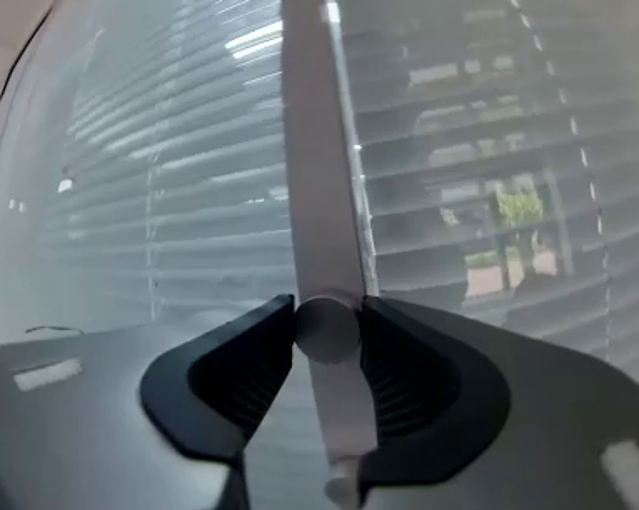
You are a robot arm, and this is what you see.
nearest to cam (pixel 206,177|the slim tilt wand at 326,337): the slim tilt wand at 326,337
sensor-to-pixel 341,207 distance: 10.9 centimetres
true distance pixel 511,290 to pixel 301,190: 12.8 centimetres
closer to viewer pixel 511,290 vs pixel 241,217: pixel 511,290
